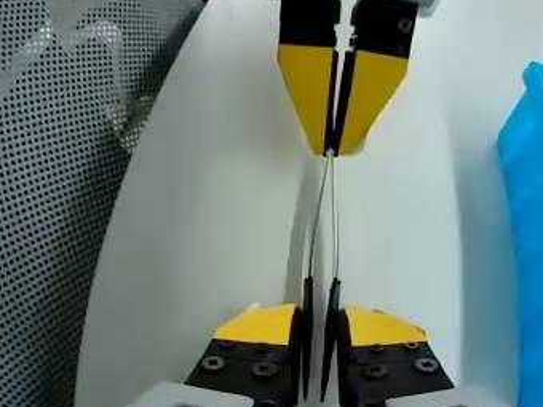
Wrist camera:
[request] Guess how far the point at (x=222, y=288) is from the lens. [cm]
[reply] 13.7 centimetres.
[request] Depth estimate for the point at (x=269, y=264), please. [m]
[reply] 0.140 metres.
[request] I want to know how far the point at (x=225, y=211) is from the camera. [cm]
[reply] 15.3 centimetres.
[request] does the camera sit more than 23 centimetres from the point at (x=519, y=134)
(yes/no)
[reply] No.
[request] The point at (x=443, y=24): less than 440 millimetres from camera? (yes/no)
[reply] Yes.
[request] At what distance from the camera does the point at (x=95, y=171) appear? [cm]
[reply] 18.3 centimetres.
